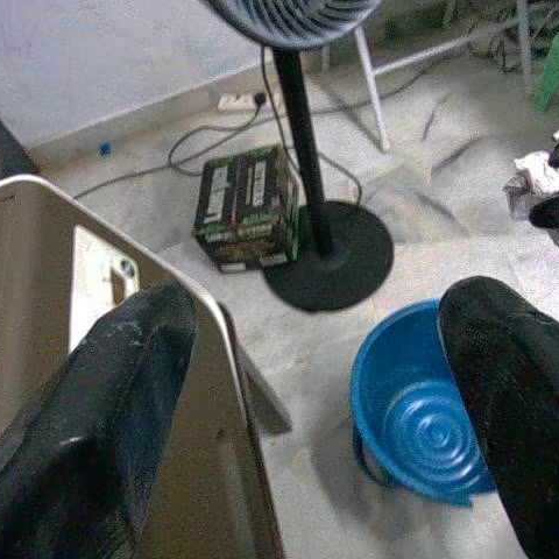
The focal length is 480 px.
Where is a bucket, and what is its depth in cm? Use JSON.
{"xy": [423, 407], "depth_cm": 83.6}
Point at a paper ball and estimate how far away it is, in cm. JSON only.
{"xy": [535, 184], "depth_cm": 32.8}
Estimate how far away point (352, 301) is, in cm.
94.6
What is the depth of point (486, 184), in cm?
104.0
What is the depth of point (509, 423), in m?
0.075
